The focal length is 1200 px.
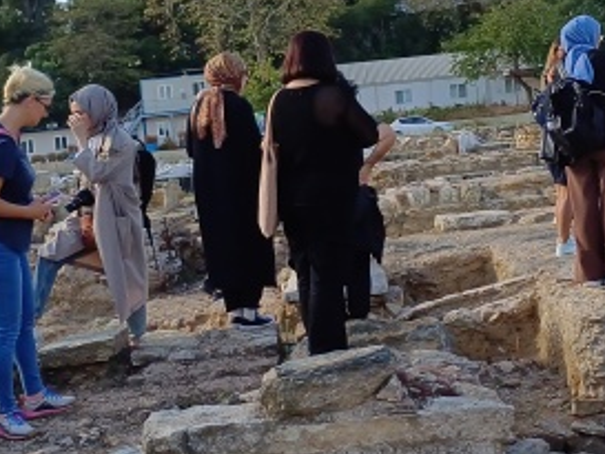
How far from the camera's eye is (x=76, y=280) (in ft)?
32.7

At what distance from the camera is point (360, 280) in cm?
531

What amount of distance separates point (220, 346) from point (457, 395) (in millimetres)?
2291

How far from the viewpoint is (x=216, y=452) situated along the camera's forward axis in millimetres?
3972

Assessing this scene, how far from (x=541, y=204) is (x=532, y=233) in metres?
3.75

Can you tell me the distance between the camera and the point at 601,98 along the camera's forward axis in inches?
228

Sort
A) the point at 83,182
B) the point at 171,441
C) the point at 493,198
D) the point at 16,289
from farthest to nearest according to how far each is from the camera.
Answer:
the point at 493,198 > the point at 83,182 > the point at 16,289 > the point at 171,441

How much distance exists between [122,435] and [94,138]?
1854 mm

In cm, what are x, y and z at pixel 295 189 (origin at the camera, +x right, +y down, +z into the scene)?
(-3, -15, 486)

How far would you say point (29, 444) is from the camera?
4870 mm

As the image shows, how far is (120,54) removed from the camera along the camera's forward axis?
5279cm

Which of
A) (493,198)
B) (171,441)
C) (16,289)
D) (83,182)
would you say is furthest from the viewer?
(493,198)

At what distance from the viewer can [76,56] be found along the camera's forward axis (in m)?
52.2

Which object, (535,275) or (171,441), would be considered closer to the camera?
(171,441)

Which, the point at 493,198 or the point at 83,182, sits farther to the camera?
the point at 493,198

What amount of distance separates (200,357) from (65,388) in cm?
67

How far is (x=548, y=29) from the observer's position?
36.1m

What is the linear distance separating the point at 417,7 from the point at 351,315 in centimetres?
4698

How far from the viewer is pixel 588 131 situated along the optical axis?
5.75m

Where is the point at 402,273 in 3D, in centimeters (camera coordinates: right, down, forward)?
(69, 32, 829)

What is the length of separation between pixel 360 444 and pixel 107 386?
2260 millimetres

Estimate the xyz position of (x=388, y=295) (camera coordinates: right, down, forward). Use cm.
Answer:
(53, 42, 736)
